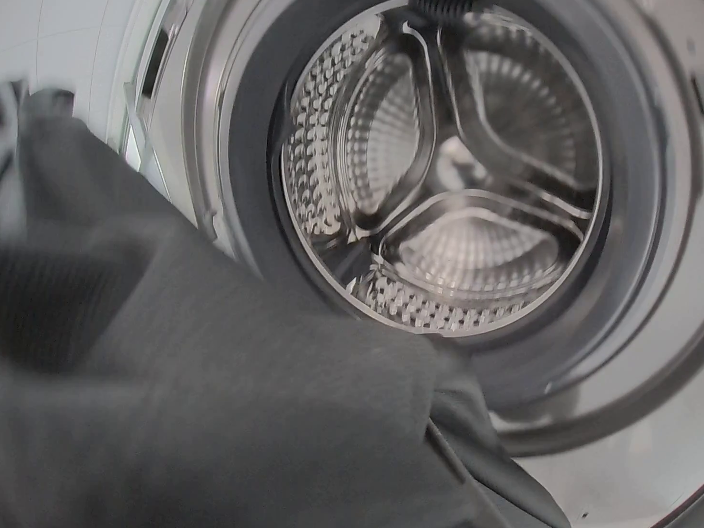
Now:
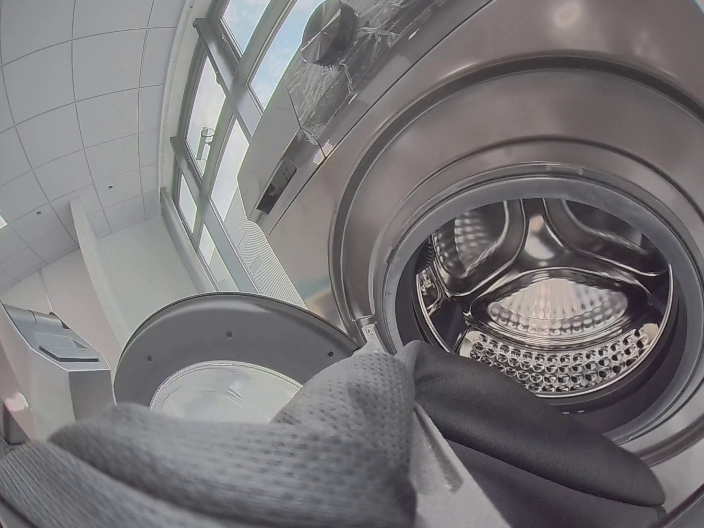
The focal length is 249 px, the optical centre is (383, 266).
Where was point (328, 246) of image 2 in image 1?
[182, 116]
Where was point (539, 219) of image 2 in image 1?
[454, 139]
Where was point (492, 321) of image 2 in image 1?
[401, 267]
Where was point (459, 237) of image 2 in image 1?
[370, 159]
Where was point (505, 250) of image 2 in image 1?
[414, 174]
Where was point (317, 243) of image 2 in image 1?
[176, 118]
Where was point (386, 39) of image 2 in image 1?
out of view
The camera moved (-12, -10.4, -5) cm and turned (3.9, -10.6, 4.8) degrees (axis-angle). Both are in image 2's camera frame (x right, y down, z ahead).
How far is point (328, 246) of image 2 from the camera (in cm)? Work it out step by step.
Match in image 1: (182, 116)
Lens distortion: too large to triangulate
Depth by eye ≈ 29.3 cm
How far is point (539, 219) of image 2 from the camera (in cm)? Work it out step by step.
Match in image 1: (454, 139)
Lens distortion: too large to triangulate
Depth by eye ≈ 38.7 cm
